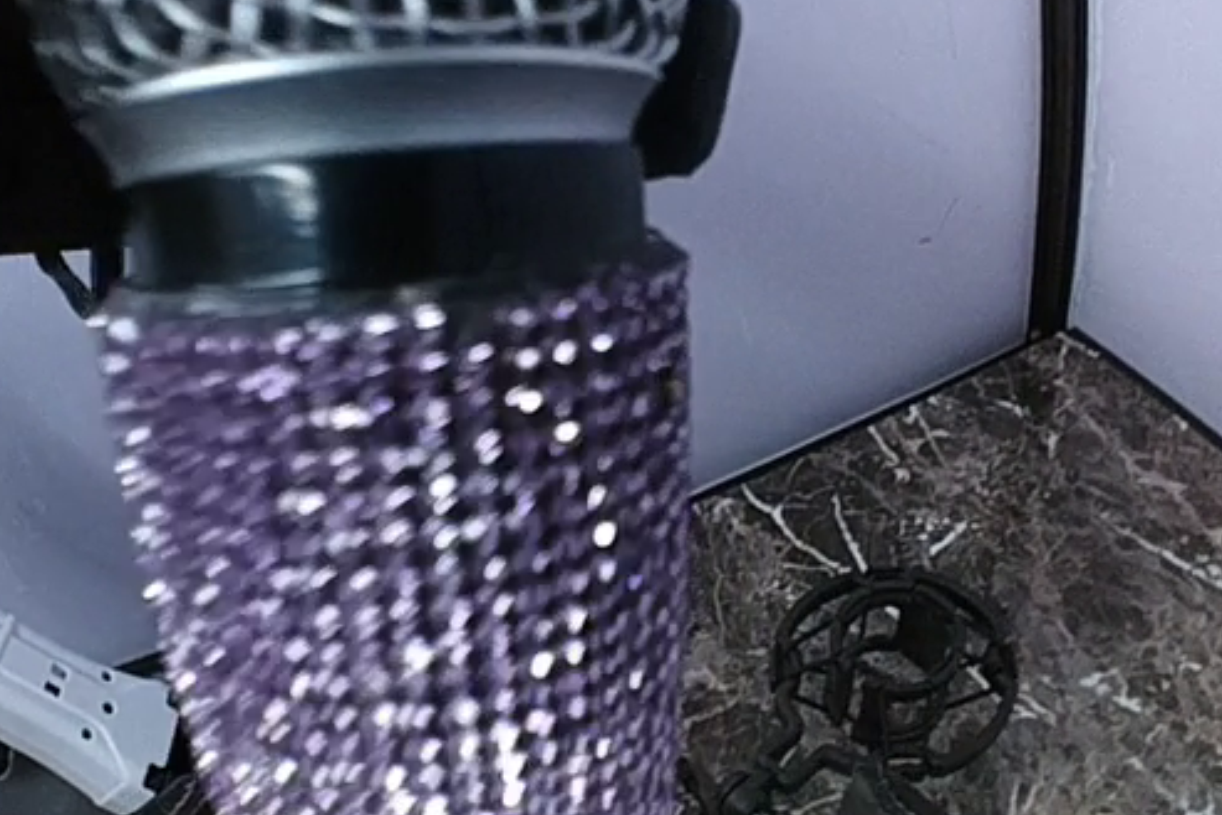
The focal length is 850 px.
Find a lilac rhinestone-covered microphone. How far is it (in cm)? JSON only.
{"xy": [355, 43], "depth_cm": 3.5}
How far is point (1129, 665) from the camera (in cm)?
42.1
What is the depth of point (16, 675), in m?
0.329
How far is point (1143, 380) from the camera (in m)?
0.599
